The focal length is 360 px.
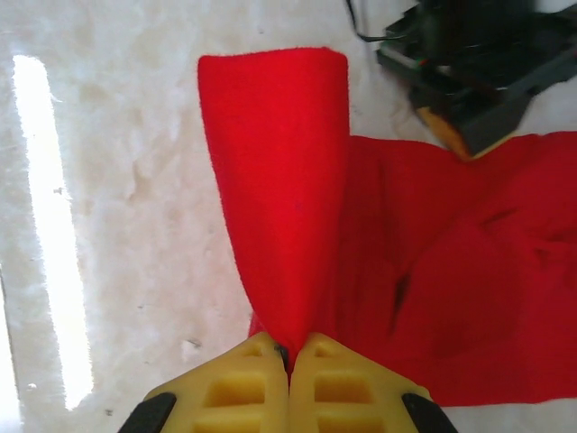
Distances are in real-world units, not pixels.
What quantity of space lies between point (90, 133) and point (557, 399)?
1.329 ft

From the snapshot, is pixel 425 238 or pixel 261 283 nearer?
pixel 261 283

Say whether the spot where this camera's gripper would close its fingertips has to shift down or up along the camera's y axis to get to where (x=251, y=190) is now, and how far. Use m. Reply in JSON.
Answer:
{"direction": "up", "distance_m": 0.042}

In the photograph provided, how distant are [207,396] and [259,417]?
0.013m

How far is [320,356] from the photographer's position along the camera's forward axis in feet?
0.261

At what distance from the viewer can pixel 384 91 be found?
255 mm

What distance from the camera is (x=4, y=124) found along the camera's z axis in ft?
0.670

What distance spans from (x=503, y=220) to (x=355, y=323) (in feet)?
0.444

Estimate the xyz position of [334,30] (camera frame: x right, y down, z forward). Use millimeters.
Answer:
(32, -133, 246)

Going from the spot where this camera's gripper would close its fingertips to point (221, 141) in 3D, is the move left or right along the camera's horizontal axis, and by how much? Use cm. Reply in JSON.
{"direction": "left", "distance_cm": 1.7}

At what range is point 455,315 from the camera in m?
0.252

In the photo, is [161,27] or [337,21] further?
[337,21]

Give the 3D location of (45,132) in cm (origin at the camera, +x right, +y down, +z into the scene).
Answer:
(-14.5, -5.3, 20.9)

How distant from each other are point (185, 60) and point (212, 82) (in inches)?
6.32

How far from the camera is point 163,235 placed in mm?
224

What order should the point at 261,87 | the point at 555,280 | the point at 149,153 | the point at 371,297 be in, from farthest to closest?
the point at 555,280 > the point at 371,297 > the point at 149,153 > the point at 261,87

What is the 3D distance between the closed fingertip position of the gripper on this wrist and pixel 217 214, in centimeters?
15.0

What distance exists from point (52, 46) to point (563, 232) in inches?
14.74

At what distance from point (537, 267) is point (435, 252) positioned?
82 mm

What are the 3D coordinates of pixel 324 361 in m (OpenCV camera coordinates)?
(0.008, 0.030, 0.075)

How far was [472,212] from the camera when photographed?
0.257 meters

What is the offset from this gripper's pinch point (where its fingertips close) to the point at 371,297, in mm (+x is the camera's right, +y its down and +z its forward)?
(57, 18, 151)

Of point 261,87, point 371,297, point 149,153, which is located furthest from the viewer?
point 371,297

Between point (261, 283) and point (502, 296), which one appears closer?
point (261, 283)

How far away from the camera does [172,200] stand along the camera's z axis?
225 mm

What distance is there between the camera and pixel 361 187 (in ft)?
0.803

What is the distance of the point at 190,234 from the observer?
0.746 ft
